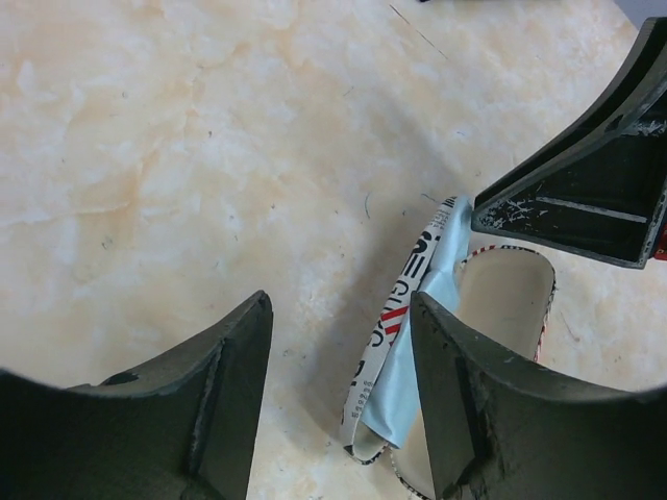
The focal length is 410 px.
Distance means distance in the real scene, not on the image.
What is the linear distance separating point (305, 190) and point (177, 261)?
0.089m

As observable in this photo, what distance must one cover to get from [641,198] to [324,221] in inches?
6.45

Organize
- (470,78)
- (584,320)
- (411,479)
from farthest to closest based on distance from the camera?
(470,78) > (584,320) > (411,479)

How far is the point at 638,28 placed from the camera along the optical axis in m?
0.449

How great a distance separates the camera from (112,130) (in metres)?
0.227

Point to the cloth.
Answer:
[412, 385]

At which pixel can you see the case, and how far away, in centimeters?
(511, 302), 24.7 centimeters

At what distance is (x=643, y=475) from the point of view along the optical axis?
0.039m

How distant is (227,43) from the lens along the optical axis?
266 millimetres

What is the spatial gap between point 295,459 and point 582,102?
393mm

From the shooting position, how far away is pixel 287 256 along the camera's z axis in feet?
0.799

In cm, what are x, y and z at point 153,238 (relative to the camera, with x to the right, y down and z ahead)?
(-10.1, -0.7, 22.0)

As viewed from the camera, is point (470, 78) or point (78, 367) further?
point (470, 78)

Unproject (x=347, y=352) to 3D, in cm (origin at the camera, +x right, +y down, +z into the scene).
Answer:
(0.5, 6.0, 24.2)

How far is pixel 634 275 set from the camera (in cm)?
34.6

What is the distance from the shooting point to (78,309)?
200 millimetres

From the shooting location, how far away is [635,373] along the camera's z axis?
0.318 meters

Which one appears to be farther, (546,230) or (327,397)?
(327,397)

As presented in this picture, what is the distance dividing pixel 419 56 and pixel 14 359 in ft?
1.072
